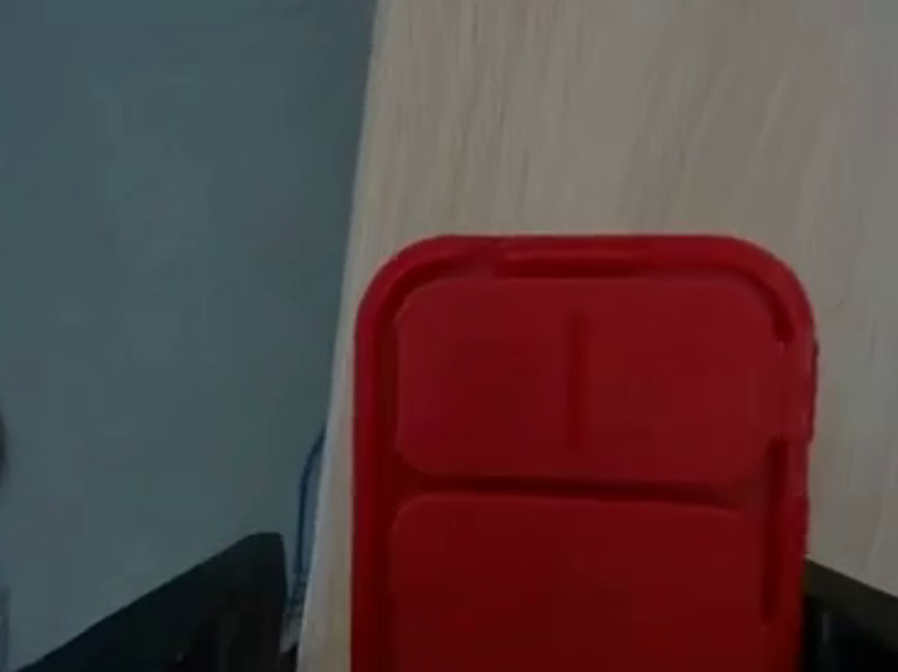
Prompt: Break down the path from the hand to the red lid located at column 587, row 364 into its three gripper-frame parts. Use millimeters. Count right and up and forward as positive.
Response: 5, 34, -16

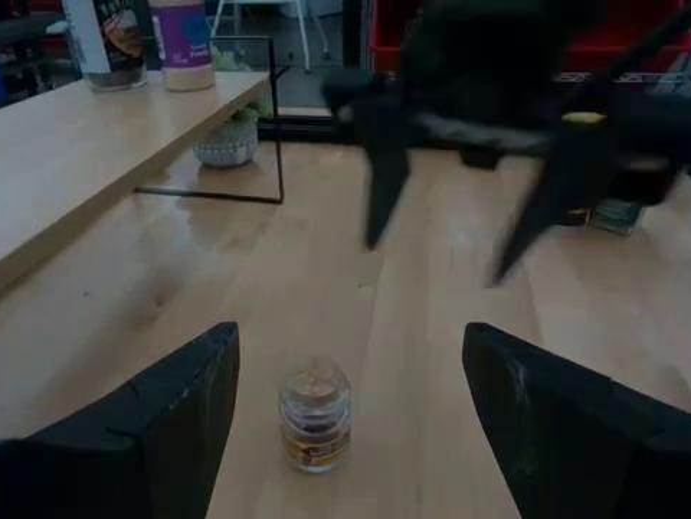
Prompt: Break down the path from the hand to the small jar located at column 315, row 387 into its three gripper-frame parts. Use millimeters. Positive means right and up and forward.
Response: -8, -87, 109

